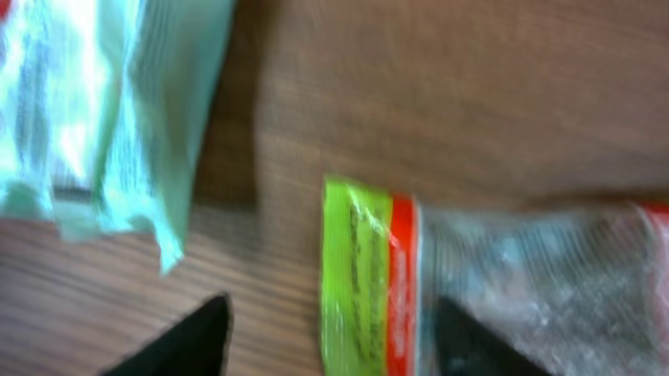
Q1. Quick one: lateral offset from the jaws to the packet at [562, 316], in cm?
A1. 7.7 cm to the right or so.

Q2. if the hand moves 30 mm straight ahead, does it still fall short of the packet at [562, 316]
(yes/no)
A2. No

